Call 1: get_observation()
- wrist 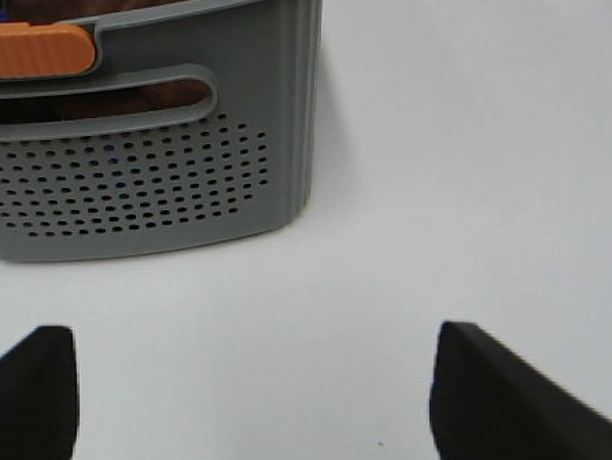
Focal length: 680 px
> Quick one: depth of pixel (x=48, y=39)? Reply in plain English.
Somewhere near 11.3 inches.
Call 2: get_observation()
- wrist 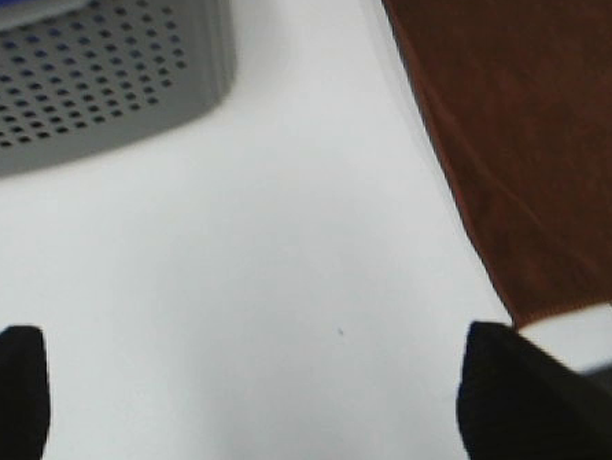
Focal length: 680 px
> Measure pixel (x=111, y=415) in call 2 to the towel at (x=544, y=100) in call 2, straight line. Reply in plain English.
Approximately 11.8 inches.
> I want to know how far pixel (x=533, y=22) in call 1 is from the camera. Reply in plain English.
About 23.5 inches from the camera.
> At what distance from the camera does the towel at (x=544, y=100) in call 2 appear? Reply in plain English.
16.1 inches.
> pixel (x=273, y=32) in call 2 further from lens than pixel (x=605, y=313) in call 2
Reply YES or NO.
YES
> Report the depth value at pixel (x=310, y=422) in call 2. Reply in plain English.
Roughly 13.2 inches.
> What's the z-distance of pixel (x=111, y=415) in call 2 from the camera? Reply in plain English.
Its depth is about 13.2 inches.
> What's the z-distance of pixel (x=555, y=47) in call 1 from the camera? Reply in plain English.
Looks like 22.7 inches.
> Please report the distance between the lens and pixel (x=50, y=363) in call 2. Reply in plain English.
Pixel (x=50, y=363) in call 2 sits about 13.6 inches away.
